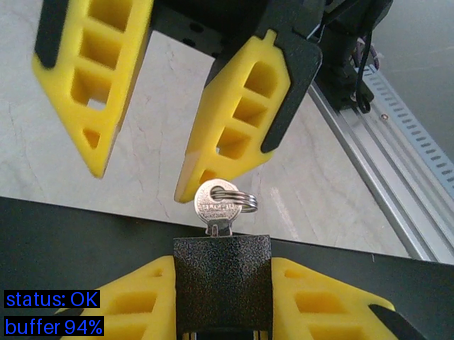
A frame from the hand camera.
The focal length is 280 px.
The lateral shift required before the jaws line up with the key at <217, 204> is 0.3 centimetres to the left.
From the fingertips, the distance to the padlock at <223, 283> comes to 1.1 centimetres.
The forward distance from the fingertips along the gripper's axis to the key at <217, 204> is 1.3 centimetres.
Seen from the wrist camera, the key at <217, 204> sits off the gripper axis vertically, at 2.0 centimetres up.
